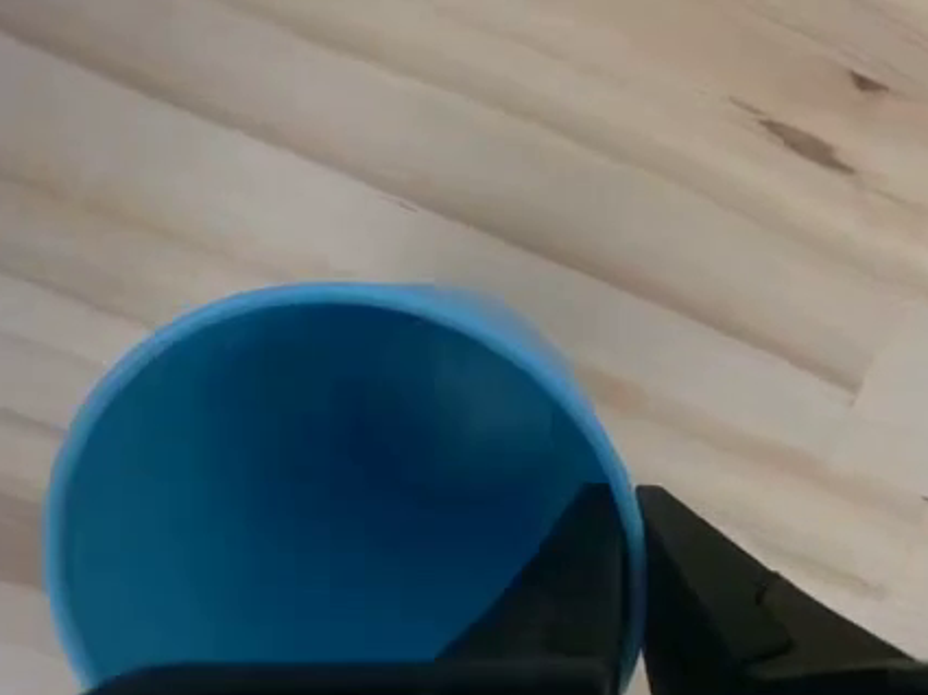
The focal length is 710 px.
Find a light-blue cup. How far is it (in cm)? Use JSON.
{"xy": [335, 451], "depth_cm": 15.3}
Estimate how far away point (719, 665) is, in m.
0.063
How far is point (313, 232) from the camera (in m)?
0.189
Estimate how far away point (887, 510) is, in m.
0.211
